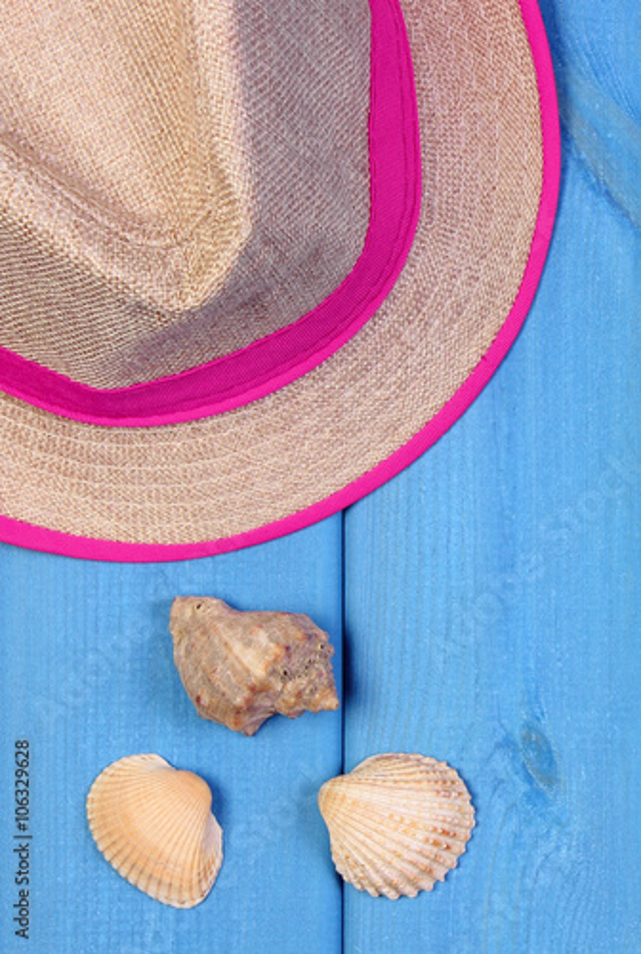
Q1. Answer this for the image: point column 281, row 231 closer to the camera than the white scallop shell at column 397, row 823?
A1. Yep

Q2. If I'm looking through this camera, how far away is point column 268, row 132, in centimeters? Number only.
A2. 37.0

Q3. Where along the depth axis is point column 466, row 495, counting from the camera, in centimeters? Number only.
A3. 47.2

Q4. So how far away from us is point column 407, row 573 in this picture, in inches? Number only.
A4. 18.6

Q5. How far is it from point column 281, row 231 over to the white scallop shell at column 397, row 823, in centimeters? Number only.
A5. 19.0

